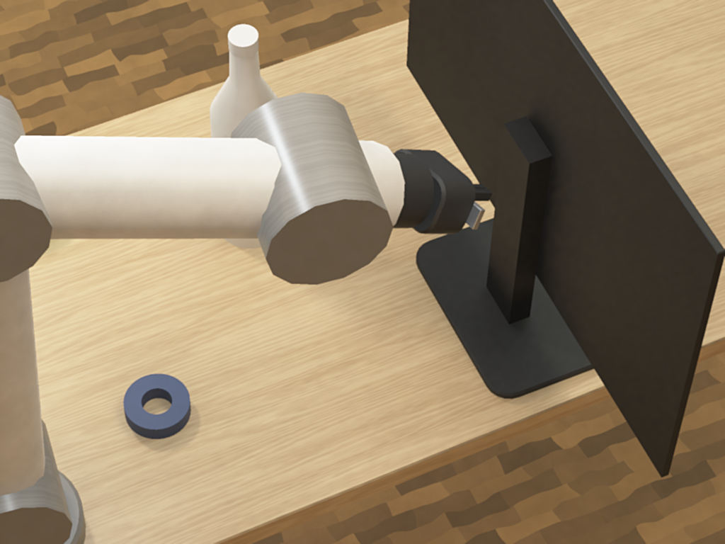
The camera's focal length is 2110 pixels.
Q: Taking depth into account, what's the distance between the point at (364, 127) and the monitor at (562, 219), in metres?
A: 0.42 metres
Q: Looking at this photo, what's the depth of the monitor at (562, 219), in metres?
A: 2.07 metres
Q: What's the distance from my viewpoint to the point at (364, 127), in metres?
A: 2.42 metres
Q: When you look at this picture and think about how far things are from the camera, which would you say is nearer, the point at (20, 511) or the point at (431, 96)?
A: The point at (20, 511)
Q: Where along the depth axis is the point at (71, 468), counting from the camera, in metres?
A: 2.15 metres
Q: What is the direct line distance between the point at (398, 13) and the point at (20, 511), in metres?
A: 1.72 metres
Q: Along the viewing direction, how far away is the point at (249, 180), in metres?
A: 1.69 metres
